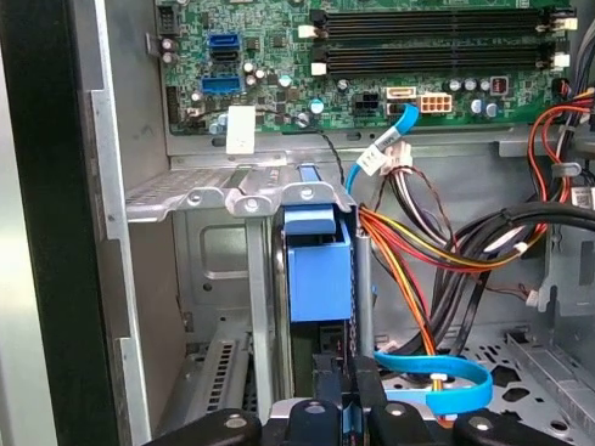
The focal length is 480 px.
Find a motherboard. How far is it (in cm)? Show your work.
Pixel: (329, 11)
Endpoints: (157, 14), (568, 2)
Size in pixels = √((568 − 157)² + (14 − 2)²) = 411 px
True size ≈ 24.4 cm
Distance from the camera = focal length × true size ÷ size in pixels = 480 × 24.4 ÷ 411 = 28.5 cm
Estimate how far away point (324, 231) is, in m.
0.15
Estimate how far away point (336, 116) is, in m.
0.29
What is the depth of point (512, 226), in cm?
26.6
